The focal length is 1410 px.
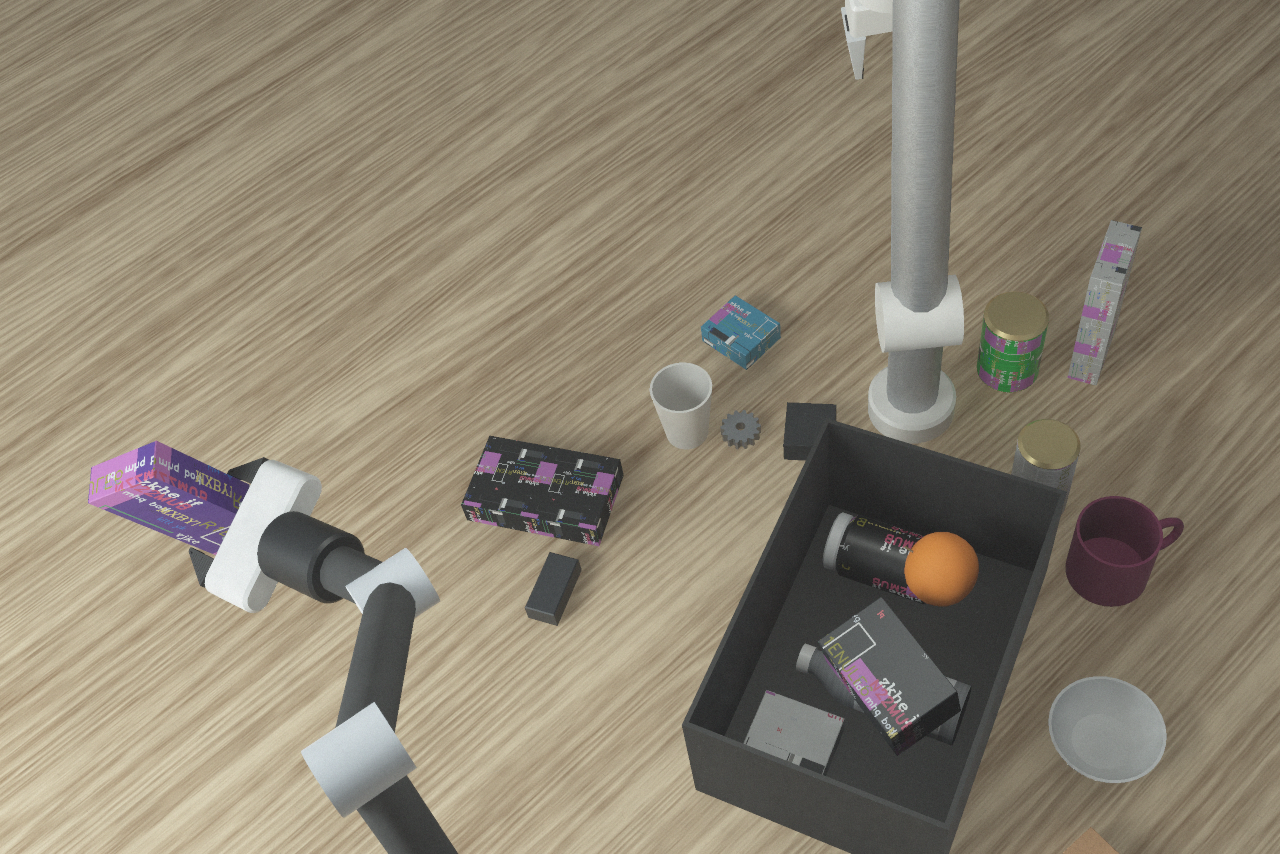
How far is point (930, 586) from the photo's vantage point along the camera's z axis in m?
1.439

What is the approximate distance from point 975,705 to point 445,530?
2.113 ft

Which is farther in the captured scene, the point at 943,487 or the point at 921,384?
the point at 921,384

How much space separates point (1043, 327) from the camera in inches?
64.16

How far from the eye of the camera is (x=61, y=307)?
1972mm

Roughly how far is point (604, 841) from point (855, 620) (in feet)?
1.134

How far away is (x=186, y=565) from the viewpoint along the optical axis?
66.99 inches

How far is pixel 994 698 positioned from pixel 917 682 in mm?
81

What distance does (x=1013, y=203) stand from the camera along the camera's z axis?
1.888 meters

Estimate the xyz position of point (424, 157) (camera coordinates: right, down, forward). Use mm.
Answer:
(-316, -395, 2066)

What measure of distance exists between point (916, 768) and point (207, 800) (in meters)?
0.759

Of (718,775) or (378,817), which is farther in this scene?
(718,775)

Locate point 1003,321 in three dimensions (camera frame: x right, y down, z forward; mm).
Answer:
(423, -123, 1639)

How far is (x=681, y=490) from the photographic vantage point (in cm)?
168.5

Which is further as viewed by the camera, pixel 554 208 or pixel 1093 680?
pixel 554 208

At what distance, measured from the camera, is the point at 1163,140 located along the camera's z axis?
75.71 inches

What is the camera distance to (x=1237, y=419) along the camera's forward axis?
1656mm
